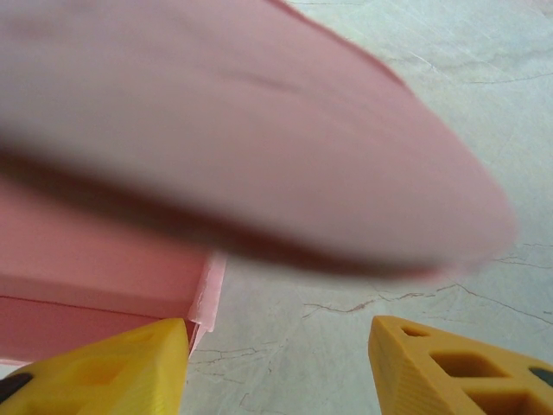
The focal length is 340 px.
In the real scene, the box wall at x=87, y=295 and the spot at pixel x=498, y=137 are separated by 20.6 centimeters, point to point.
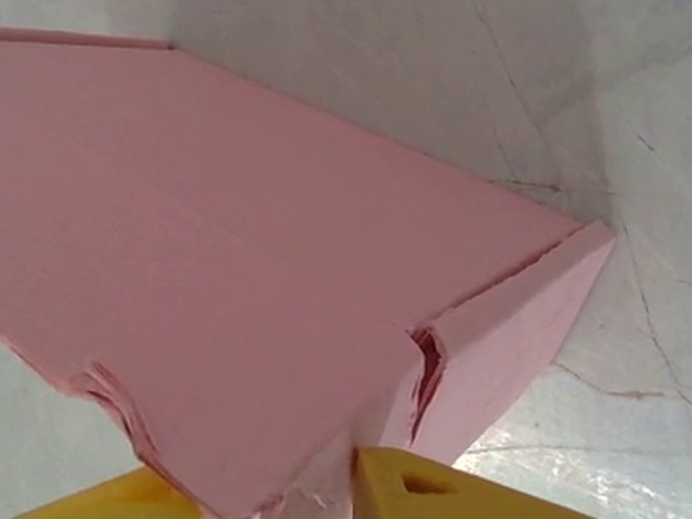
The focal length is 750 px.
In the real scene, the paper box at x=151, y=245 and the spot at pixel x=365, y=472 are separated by 4.9 centimeters, point to point.
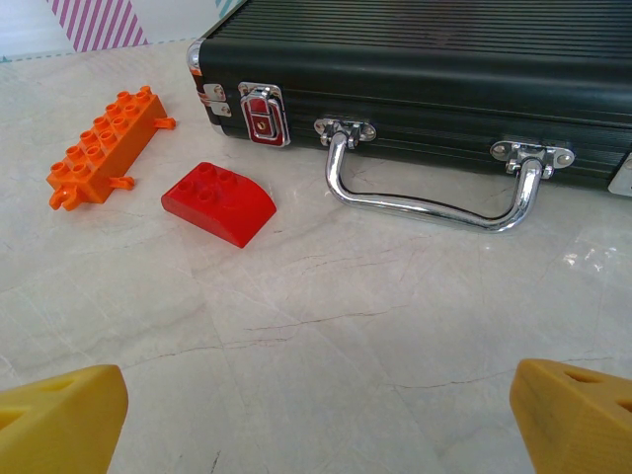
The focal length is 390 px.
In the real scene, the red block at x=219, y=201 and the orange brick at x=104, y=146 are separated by 10.4 centimeters, point to point.
